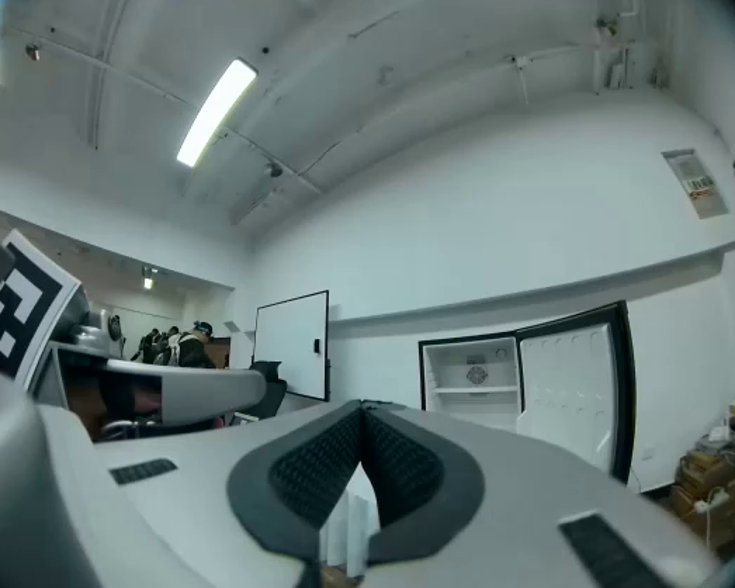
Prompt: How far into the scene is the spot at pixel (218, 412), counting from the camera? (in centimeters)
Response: I'd estimate 9.7 cm.

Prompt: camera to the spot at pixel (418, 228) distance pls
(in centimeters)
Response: About 159.3 cm from the camera.

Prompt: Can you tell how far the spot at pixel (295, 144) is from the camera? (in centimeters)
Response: Maybe 195.2 cm.

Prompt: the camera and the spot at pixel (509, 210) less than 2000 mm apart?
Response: Yes

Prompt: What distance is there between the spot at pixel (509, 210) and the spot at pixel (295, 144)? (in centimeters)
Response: 214.6 cm

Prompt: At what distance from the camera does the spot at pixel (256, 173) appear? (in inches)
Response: The spot at pixel (256, 173) sits about 93.1 in away.

